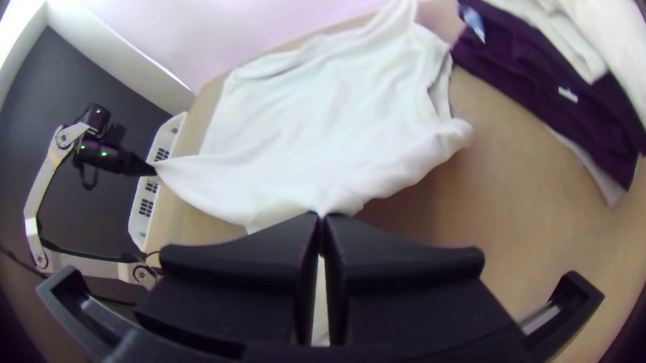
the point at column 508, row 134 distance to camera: 21 cm
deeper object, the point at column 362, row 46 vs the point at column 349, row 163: the point at column 362, row 46
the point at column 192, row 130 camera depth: 67 cm
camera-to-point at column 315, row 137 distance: 35 cm
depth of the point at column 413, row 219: 23 cm
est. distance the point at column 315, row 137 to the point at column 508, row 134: 27 cm
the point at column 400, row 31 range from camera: 33 cm
